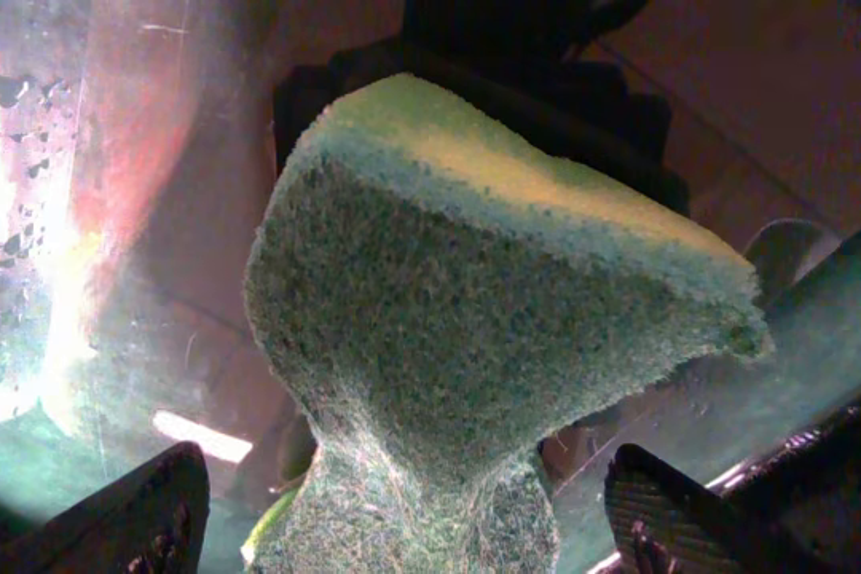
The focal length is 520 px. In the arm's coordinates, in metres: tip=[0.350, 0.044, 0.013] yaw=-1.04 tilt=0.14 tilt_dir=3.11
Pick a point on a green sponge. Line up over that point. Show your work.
Green sponge: at (483, 292)
Where the gripper would land: (399, 470)
Error right in the picture ≈ 0.011 m
Error up in the picture ≈ 0.045 m
Picture right, in the arm's axes = (cos(yaw), sin(yaw)) = (cos(-1.04), sin(-1.04)) = (0.506, -0.862)
Picture up, in the arm's axes = (-sin(yaw), cos(yaw)) = (0.862, 0.506)
Move = error right × picture right + error up × picture up = 0.011 × (0.506, -0.862) + 0.045 × (0.862, 0.506) = (0.044, 0.013) m
Target = tip + move = (0.350, 0.044) + (0.044, 0.013) = (0.394, 0.057) m
Distance to move = √(0.044² + 0.013²) = 0.046 m
Lined up before moving (within 0.02 m)? 0.046 ≥ 0.02, so no
